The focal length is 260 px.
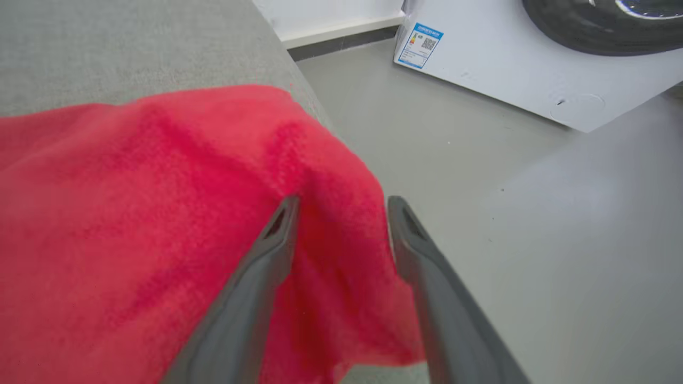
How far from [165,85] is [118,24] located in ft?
0.210

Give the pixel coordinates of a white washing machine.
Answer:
(533, 69)

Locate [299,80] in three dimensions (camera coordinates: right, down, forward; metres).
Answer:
(-0.031, -0.083, 0.201)

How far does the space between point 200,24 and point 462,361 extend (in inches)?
9.45

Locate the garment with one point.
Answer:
(160, 213)

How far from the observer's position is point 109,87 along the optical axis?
140 mm

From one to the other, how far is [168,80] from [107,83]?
31mm

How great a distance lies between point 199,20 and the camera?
187 mm

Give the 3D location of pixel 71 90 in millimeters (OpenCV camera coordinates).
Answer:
(-145, -52, 133)

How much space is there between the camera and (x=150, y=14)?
6.89 inches

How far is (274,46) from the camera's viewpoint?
0.671 feet

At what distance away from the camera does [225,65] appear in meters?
0.173

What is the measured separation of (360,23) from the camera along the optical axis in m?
0.621

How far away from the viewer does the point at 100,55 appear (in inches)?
5.83

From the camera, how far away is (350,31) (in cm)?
62.2
